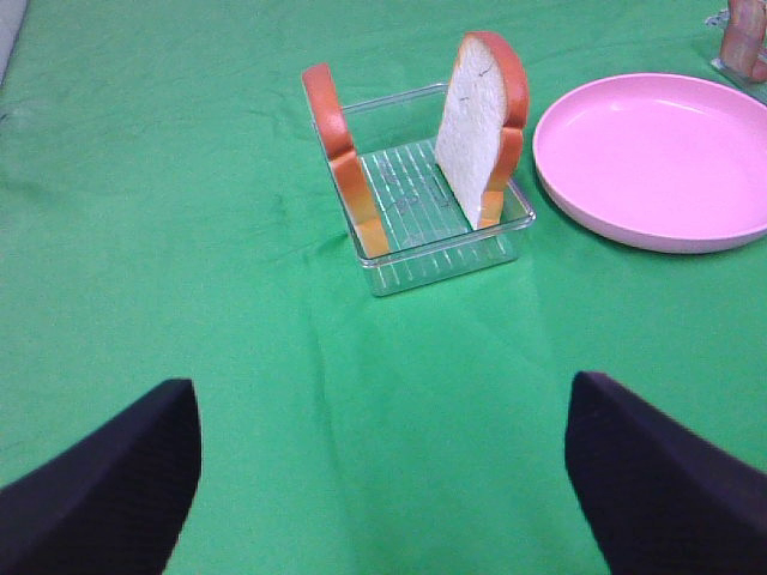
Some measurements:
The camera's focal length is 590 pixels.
Tell me the sideways offset of the bread at (477, 150) relative to the end effector. Use millimetres.
=> right by 79
